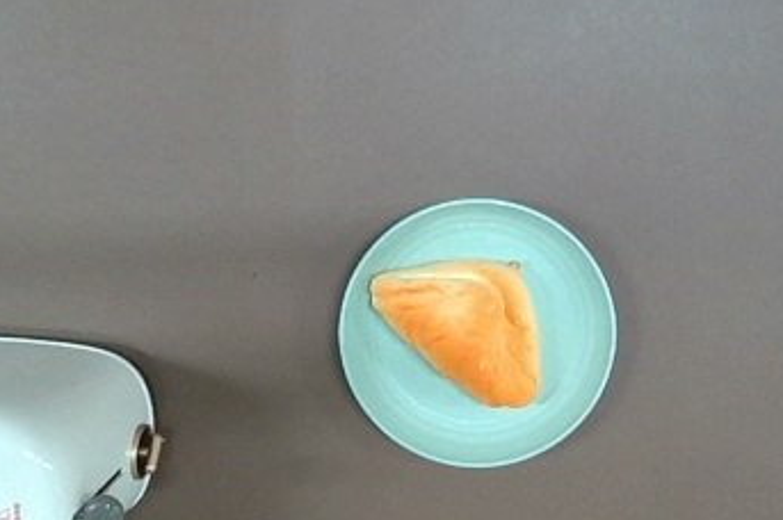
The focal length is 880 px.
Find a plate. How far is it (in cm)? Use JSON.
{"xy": [423, 413], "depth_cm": 65.5}
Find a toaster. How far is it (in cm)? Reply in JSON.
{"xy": [49, 427], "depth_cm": 52.7}
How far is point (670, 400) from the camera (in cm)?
66.4
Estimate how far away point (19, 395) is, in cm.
54.8
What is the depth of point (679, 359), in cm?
65.9
